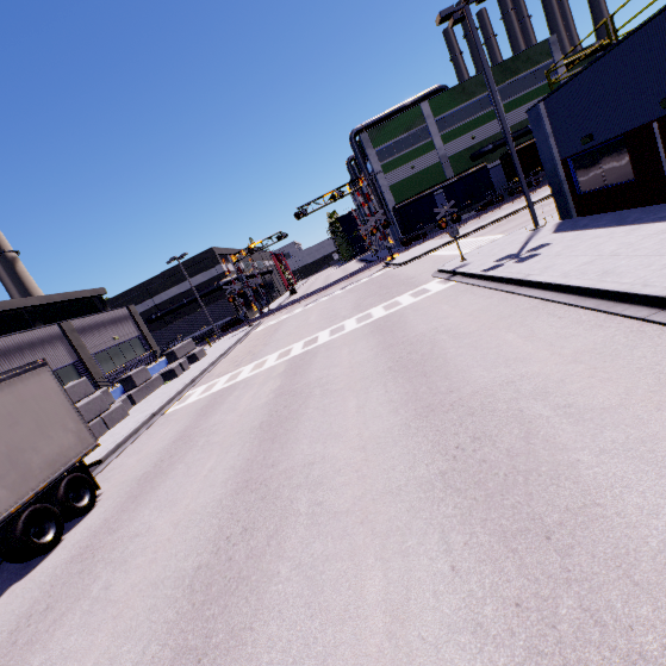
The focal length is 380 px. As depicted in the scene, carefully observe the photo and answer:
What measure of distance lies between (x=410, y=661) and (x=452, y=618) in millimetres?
485

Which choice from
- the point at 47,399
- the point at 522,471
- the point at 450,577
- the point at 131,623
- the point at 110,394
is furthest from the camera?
the point at 110,394

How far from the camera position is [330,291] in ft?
136

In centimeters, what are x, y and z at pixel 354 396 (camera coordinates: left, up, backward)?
(-50, -154, -909)

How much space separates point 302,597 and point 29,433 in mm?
8451

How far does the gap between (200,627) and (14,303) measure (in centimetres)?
3543

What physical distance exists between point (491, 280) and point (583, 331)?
6.81m

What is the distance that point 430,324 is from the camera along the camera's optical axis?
39.5ft

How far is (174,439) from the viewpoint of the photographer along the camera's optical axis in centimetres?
1260

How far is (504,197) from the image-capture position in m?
50.4

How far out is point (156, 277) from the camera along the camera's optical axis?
171 feet

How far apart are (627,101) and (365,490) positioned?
1455cm

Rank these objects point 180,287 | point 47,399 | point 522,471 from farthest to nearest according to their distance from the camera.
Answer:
point 180,287, point 47,399, point 522,471

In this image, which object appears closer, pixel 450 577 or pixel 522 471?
pixel 450 577

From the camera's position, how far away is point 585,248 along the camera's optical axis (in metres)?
11.4

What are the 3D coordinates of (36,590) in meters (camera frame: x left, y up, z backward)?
(5.55, -4.82, -6.81)

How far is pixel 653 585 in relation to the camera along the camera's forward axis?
9.17ft

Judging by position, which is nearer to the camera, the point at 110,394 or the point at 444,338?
the point at 444,338

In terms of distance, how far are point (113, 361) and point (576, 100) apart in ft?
96.5

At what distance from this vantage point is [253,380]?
1584 centimetres

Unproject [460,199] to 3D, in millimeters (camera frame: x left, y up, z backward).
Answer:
(-14780, 15378, -45392)

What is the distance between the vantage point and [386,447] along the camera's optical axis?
626 cm
